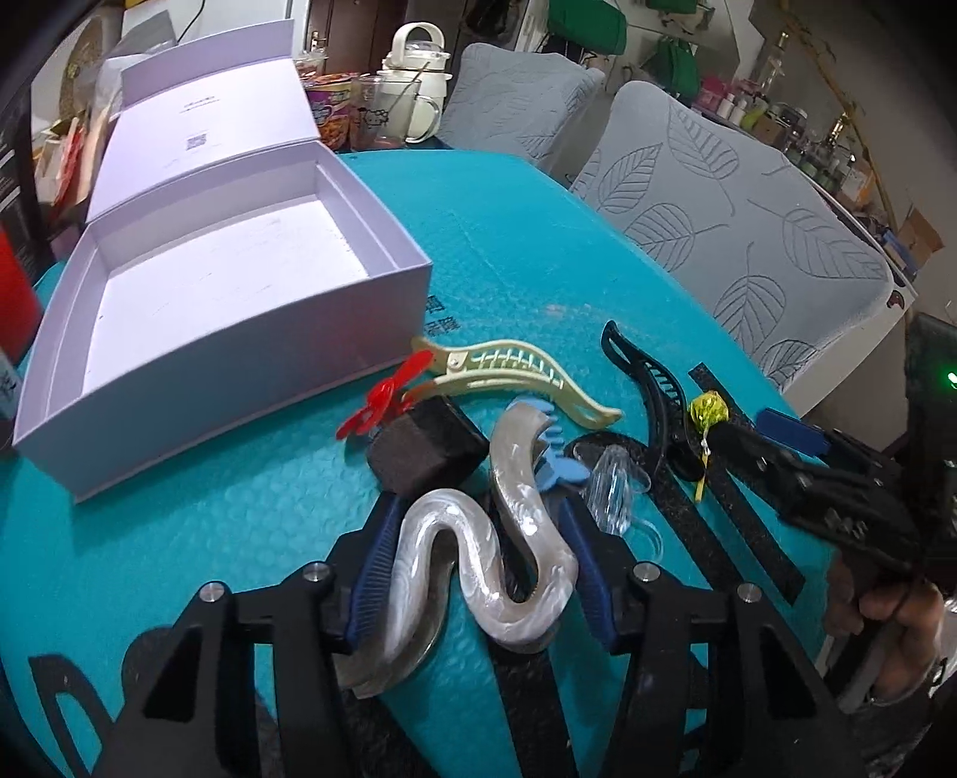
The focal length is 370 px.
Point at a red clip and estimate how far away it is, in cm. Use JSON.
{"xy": [383, 401], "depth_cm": 14.1}
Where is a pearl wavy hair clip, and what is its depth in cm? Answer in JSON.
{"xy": [479, 539], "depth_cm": 10.4}
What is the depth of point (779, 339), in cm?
31.5
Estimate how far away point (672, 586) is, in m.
0.07
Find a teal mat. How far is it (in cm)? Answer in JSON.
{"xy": [539, 252], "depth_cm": 27.9}
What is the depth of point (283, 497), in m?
0.14
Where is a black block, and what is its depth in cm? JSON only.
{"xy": [425, 449], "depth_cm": 12.8}
